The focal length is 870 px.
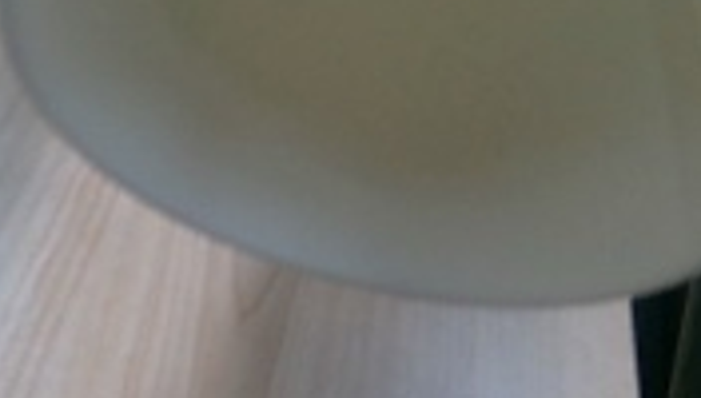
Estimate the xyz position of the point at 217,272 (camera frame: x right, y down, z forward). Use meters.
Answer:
(-0.039, 0.021, 0.247)

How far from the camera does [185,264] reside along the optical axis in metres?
0.244

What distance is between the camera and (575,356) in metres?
0.279

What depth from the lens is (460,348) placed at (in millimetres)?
264

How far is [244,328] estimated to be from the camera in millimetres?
239

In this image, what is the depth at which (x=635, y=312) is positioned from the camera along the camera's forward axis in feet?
1.035

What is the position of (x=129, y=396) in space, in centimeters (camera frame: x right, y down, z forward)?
(-5.7, 5.1, 21.4)

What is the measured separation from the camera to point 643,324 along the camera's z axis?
312mm

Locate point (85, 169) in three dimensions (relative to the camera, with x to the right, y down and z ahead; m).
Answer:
(-0.079, -0.009, 0.251)

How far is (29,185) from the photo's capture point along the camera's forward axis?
240 millimetres

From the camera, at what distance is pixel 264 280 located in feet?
0.826

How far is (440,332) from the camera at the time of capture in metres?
0.265
